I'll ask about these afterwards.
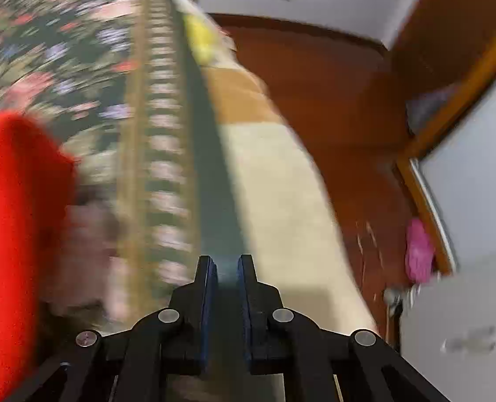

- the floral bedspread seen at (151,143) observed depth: 15.0 centimeters
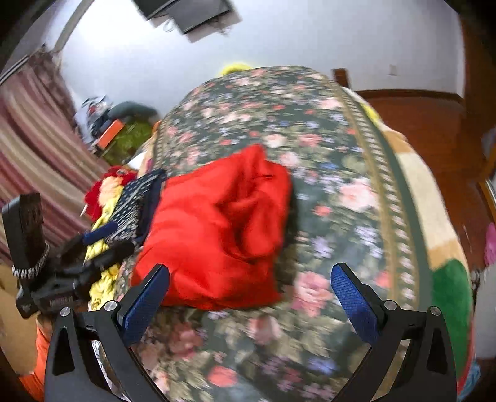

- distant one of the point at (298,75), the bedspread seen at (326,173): the point at (298,75)
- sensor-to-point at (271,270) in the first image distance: 14.2 centimeters
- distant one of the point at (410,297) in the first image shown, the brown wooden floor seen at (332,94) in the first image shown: the brown wooden floor seen at (332,94) in the first image shown
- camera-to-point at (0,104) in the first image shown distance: 13.7 centimeters
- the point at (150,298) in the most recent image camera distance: 8.0 centimeters
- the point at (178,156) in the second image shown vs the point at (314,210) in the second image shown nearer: the point at (314,210) in the second image shown
